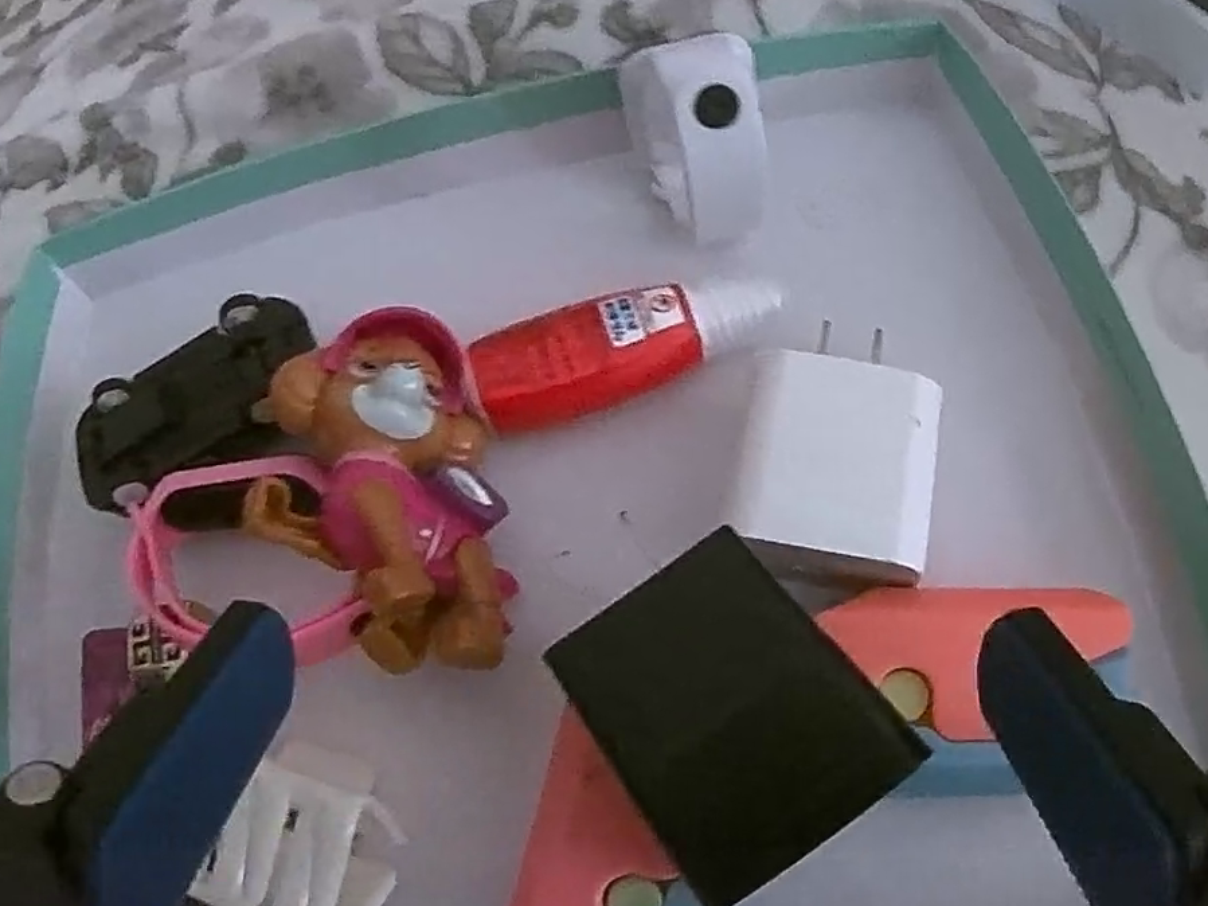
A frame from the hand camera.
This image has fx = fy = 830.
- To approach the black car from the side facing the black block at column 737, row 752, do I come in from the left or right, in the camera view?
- Right
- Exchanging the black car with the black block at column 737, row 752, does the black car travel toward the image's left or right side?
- Right
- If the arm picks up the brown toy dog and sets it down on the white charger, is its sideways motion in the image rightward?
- Yes
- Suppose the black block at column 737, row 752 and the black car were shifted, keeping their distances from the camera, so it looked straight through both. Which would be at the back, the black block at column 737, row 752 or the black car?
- The black car
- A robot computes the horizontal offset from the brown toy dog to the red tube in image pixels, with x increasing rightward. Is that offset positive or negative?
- Positive
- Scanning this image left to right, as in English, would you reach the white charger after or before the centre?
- After
